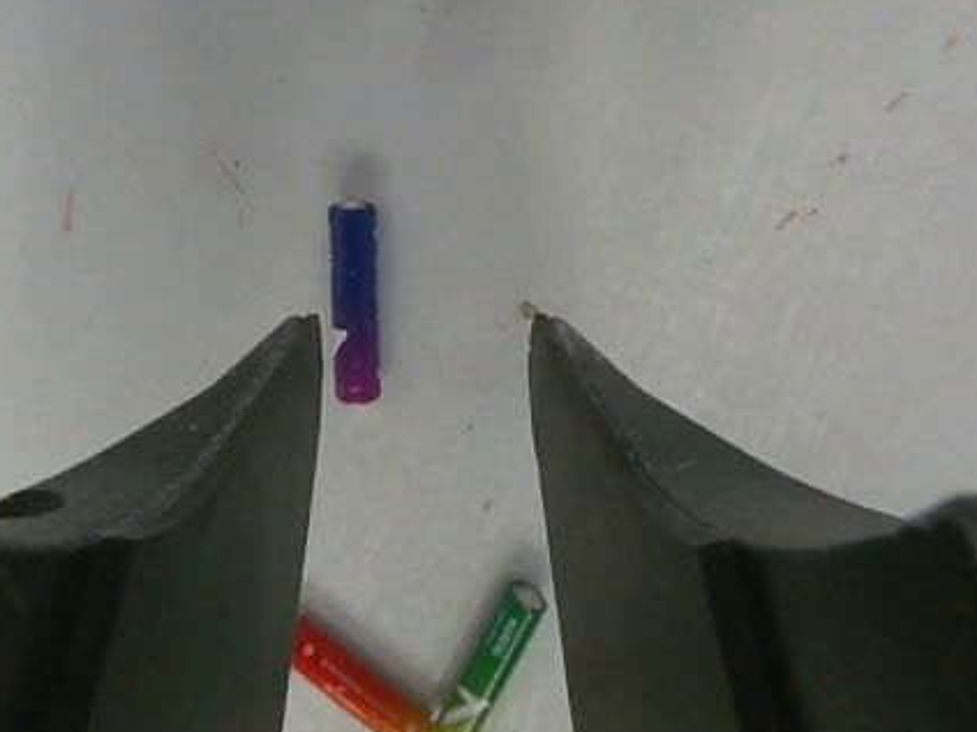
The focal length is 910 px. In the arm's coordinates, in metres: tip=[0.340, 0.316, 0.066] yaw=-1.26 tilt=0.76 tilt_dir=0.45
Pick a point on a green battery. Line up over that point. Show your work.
Green battery: at (520, 610)
Going straight down, the gripper lands at: (454, 284)
Gap right in the image ~ 0.015 m
Gap up in the image ~ -0.074 m
Image right, in the arm's axes = (cos(yaw), sin(yaw)) = (cos(-1.26), sin(-1.26)) = (0.306, -0.952)
Image up, in the arm's axes = (-sin(yaw), cos(yaw)) = (0.952, 0.306)
Move = gap right * image right + gap up * image up = 0.015 * (0.306, -0.952) + (-0.074) * (0.952, 0.306) = (-0.066, -0.037) m
Goal = tip + move = (0.340, 0.316) + (-0.066, -0.037) = (0.274, 0.279) m
Distance to move = sqrt((-0.066)**2 + (-0.037)**2) = 0.076 m
Lined up before moving (within 0.02 m)? 0.076 >= 0.02, so no
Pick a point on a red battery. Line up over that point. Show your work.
Red battery: at (319, 656)
Going straight down, the gripper lands at: (454, 284)
Gap right in the image ~ -0.032 m
Gap up in the image ~ -0.090 m
Image right, in the arm's axes = (cos(yaw), sin(yaw)) = (cos(-1.26), sin(-1.26)) = (0.306, -0.952)
Image up, in the arm's axes = (-sin(yaw), cos(yaw)) = (0.952, 0.306)
Move = gap right * image right + gap up * image up = -0.032 * (0.306, -0.952) + (-0.090) * (0.952, 0.306) = (-0.095, 0.003) m
Goal = tip + move = (0.340, 0.316) + (-0.095, 0.003) = (0.245, 0.319) m
Distance to move = sqrt((-0.095)**2 + 0.003**2) = 0.095 m
Lined up before moving (within 0.02 m)? 0.095 >= 0.02, so no
